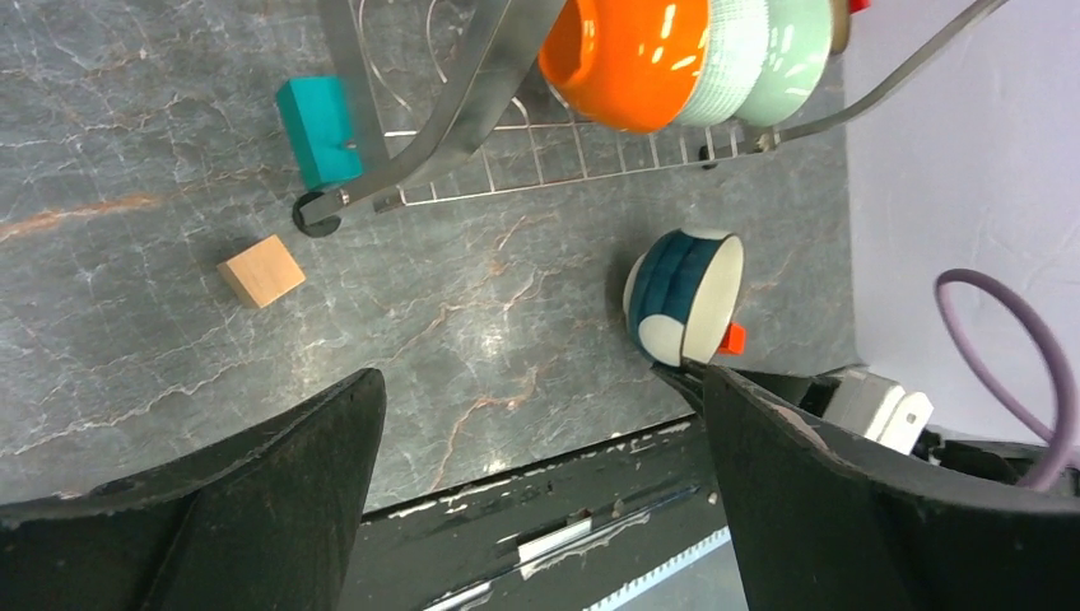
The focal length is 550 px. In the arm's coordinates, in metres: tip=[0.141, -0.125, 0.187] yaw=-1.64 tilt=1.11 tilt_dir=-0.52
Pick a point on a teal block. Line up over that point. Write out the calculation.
Teal block: at (312, 111)
Where the gripper would land: (313, 357)
Offset right in the picture ≈ -0.012 m
Offset up in the picture ≈ 0.119 m
Picture right, in the arm's axes = (cos(yaw), sin(yaw)) = (cos(-1.64), sin(-1.64)) = (-0.069, -0.998)
Picture up, in the arm's axes = (-sin(yaw), cos(yaw)) = (0.998, -0.069)
Move = offset right × picture right + offset up × picture up = -0.012 × (-0.069, -0.998) + 0.119 × (0.998, -0.069) = (0.120, 0.004) m
Goal = tip + move = (0.141, -0.125) + (0.120, 0.004) = (0.261, -0.121) m
Distance to move = √(0.120² + 0.004²) = 0.120 m
Lined up already (within 0.02 m)? 0.120 ≥ 0.02, so no
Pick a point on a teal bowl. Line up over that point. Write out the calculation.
Teal bowl: at (785, 94)
Where the gripper would land: (313, 357)
Offset right in the picture ≈ 0.276 m
Offset up in the picture ≈ 0.180 m
Picture right, in the arm's axes = (cos(yaw), sin(yaw)) = (cos(-1.64), sin(-1.64)) = (-0.069, -0.998)
Picture up, in the arm's axes = (-sin(yaw), cos(yaw)) = (0.998, -0.069)
Move = offset right × picture right + offset up × picture up = 0.276 × (-0.069, -0.998) + 0.180 × (0.998, -0.069) = (0.161, -0.288) m
Goal = tip + move = (0.141, -0.125) + (0.161, -0.288) = (0.302, -0.413) m
Distance to move = √(0.161² + (-0.288)²) = 0.330 m
Lined up already (within 0.02 m)? 0.330 ≥ 0.02, so no
